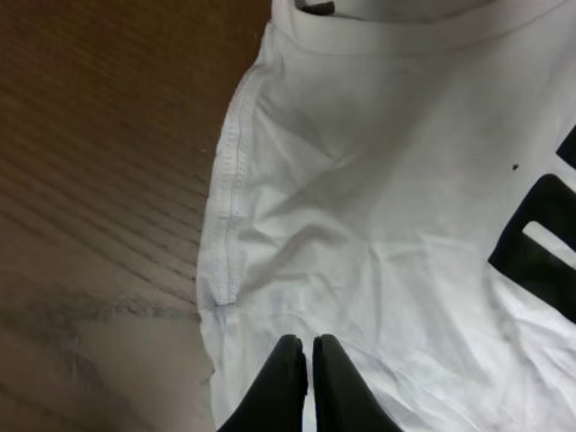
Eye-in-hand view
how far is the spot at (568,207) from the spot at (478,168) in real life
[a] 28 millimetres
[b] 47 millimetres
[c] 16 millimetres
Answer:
[b] 47 millimetres
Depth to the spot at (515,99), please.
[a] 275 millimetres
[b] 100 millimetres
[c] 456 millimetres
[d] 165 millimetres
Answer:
[d] 165 millimetres
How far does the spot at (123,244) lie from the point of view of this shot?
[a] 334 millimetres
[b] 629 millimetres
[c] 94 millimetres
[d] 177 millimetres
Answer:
[d] 177 millimetres
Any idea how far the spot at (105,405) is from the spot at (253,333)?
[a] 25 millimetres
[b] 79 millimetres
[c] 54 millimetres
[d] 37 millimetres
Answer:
[b] 79 millimetres
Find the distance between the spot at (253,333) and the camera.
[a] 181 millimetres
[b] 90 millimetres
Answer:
[a] 181 millimetres
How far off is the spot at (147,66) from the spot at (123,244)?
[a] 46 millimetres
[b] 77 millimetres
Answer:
[b] 77 millimetres
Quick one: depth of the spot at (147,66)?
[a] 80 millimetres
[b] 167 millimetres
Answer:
[b] 167 millimetres
